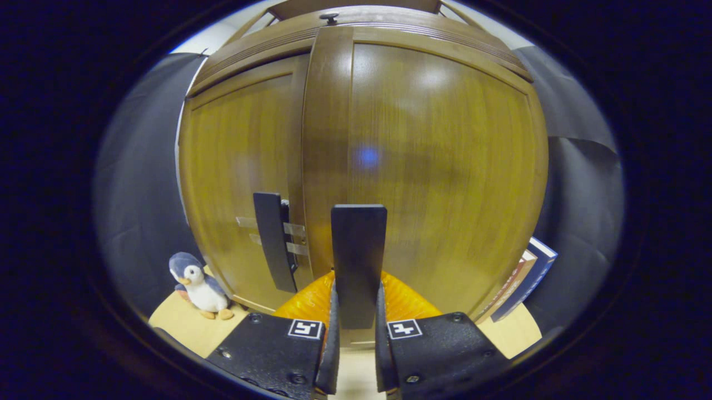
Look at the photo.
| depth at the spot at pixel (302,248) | 7 in |
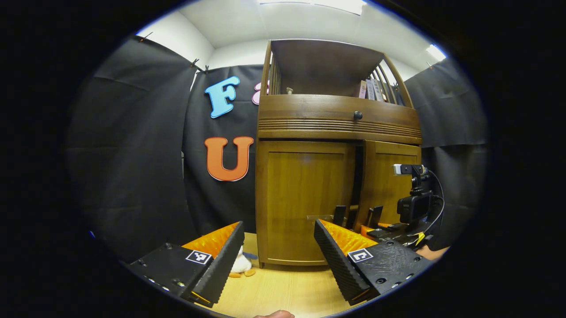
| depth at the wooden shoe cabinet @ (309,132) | 13 in |
